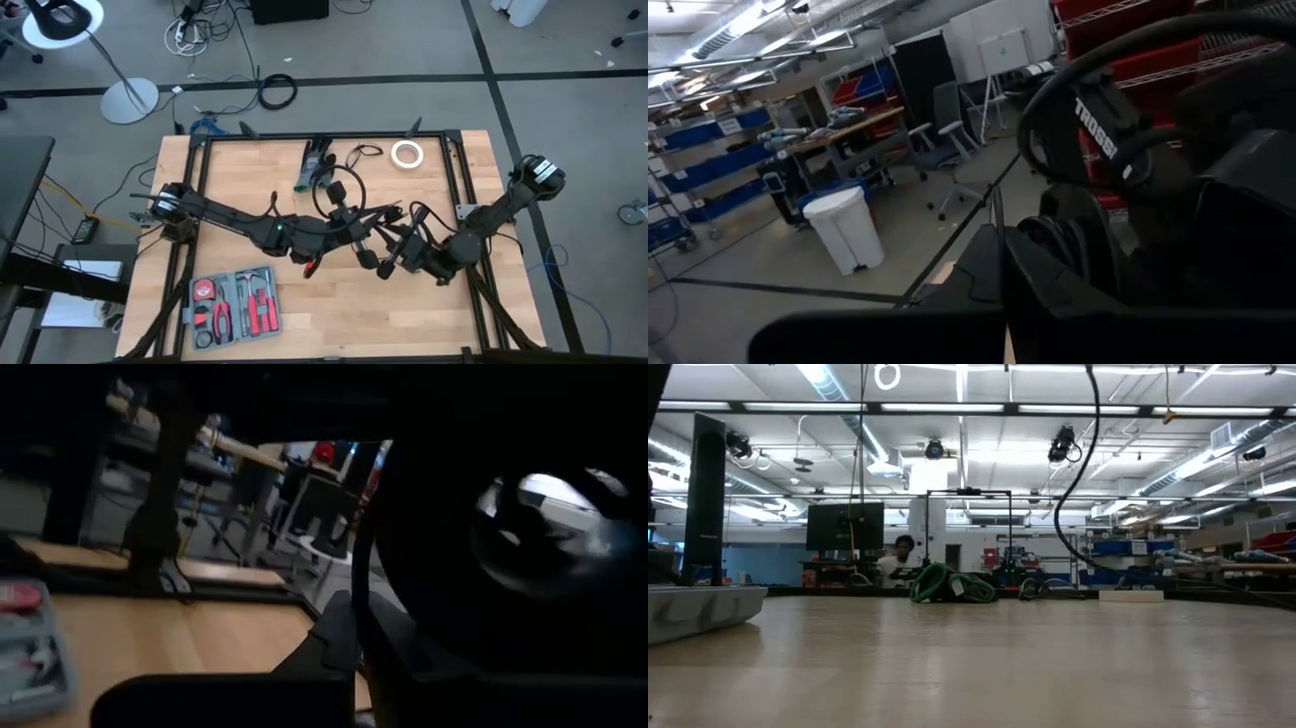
At what distance from the camera does the point at (x=236, y=552) appear?
A: 3.2 meters
B: 6.0 meters
A
I'd like to know which is nearer the camera: the point at (x=35, y=689) or the point at (x=307, y=582).
A: the point at (x=35, y=689)
B: the point at (x=307, y=582)
A
Please determine whether the point at (x=29, y=694) is closer to the camera than the point at (x=169, y=615).
A: No
B: Yes
B
Order the point at (x=135, y=487) and the point at (x=343, y=536) by distance to the camera: which is closest?
A: the point at (x=135, y=487)
B: the point at (x=343, y=536)
B
What is the distance between the point at (x=35, y=689) and the point at (x=236, y=552), measured point to point?
A: 1.3 meters
B: 2.9 meters
C: 6.2 meters
B
Tell me how far it is between the point at (x=29, y=694) and the point at (x=343, y=536).
A: 1.9 meters
B: 3.8 meters
A
